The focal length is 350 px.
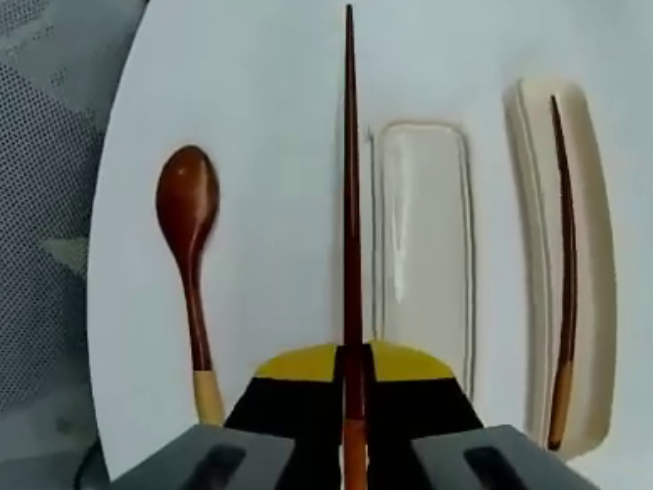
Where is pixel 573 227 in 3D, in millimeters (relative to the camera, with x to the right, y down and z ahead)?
(147, -5, 175)

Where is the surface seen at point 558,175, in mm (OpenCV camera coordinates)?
(142, -38, 181)

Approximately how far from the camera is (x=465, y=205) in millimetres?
188

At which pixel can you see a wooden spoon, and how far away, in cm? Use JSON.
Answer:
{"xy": [192, 255], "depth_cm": 18.9}

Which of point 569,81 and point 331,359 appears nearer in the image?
point 331,359

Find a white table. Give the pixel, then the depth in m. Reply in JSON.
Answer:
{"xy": [244, 12], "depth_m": 0.209}

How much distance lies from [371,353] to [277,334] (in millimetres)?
94

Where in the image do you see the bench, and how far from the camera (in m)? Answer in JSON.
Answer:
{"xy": [277, 29], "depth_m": 0.206}

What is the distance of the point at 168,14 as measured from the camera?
21.5 centimetres

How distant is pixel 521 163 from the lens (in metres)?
0.187

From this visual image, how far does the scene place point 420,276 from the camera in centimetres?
18.6

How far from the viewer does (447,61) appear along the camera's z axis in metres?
0.196

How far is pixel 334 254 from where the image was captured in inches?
7.52

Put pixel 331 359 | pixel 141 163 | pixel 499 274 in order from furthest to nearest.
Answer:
1. pixel 141 163
2. pixel 499 274
3. pixel 331 359

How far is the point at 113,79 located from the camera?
229 millimetres

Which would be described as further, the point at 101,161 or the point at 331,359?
the point at 101,161

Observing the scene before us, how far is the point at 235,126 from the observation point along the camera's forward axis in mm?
201

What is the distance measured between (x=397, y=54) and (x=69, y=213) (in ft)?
0.882

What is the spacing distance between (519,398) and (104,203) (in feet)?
0.941

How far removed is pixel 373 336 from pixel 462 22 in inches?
8.42

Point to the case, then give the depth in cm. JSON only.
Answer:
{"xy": [593, 297], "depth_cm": 16.6}
